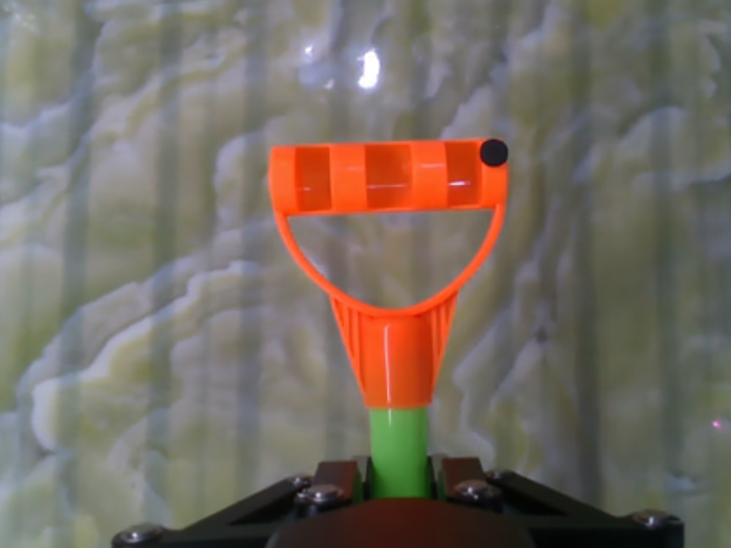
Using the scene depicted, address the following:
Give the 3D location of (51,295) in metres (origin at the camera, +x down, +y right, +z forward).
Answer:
(0.010, -0.143, 0.373)

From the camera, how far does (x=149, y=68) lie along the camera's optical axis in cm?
38.1

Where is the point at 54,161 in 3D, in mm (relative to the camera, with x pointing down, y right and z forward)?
(-53, -144, 377)

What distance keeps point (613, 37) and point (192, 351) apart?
0.26 meters

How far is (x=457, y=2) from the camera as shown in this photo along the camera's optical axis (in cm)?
38.7

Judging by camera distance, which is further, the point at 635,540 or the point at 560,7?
the point at 560,7

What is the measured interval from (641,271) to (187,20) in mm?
251

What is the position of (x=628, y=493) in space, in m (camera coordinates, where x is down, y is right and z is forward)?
(0.103, 0.124, 0.369)

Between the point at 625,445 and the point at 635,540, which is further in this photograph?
the point at 625,445

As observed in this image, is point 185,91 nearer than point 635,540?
No

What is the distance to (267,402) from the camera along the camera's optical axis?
0.37 m

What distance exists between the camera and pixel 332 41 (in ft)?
1.26

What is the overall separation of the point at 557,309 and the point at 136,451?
20.6cm

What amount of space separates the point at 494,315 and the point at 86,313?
0.19 metres

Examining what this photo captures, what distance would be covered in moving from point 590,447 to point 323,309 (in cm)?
14.2

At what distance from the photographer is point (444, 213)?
377 mm

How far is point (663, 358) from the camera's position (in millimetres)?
374

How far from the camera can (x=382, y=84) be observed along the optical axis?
1.255 ft

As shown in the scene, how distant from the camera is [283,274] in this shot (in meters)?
0.37

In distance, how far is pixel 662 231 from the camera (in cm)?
37.9

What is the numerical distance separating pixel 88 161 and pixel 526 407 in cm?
23.6
